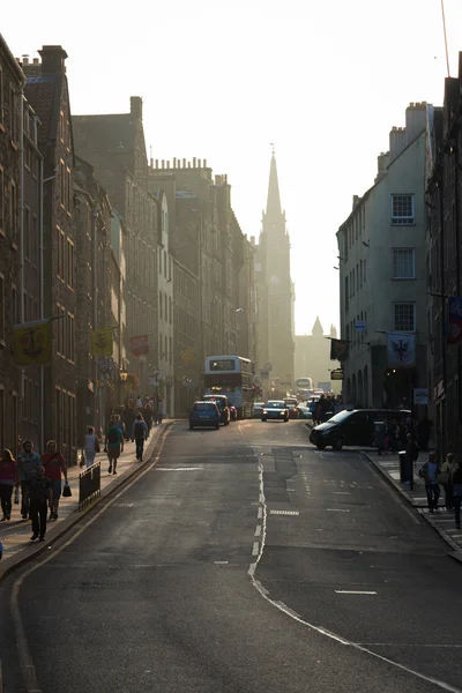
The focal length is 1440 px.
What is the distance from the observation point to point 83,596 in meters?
21.4

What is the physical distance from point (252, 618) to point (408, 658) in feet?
12.5

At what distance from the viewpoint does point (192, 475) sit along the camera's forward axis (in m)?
48.8

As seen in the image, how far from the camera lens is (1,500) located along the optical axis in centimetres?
3419

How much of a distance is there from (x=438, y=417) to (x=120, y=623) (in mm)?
45194

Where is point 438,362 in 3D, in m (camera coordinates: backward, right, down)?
(-65.00, 9.35, 0.70)

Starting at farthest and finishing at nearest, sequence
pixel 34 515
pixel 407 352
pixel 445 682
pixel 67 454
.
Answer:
pixel 407 352, pixel 67 454, pixel 34 515, pixel 445 682

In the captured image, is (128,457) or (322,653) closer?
(322,653)

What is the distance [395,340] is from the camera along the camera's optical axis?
73375mm

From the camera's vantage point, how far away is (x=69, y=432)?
191 ft

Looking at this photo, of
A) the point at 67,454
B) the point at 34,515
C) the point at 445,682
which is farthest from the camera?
the point at 67,454

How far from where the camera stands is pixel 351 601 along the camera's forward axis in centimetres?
2144

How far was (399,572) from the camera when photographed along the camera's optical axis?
1053 inches

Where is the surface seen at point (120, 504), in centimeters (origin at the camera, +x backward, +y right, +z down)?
(-3981, -305, 436)

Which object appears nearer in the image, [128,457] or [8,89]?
[8,89]

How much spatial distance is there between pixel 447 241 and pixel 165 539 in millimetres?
30466

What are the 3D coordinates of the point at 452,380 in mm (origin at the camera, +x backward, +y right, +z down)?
(-55562, 8527, 1314)

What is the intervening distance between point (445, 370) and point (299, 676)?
148 ft

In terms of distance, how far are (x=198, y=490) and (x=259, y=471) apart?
23.7ft

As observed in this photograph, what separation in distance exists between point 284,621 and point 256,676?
4597mm

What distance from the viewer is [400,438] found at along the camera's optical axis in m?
62.3

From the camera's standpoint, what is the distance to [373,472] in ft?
174

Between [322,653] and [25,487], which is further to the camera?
[25,487]
